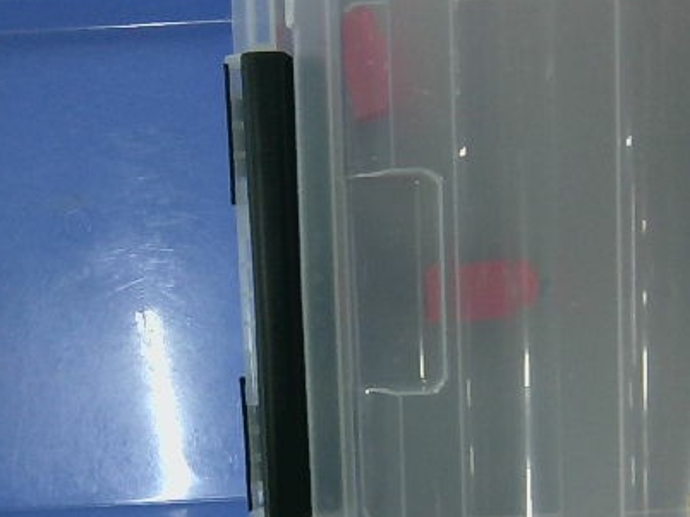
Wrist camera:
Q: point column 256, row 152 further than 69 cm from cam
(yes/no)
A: No
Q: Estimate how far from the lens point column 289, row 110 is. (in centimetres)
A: 29.7 cm
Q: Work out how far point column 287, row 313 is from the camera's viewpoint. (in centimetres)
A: 29.7 cm
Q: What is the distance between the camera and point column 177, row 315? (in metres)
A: 0.466 m
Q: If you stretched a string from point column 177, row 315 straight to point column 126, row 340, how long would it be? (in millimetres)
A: 35 mm
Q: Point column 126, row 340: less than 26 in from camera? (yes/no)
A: Yes
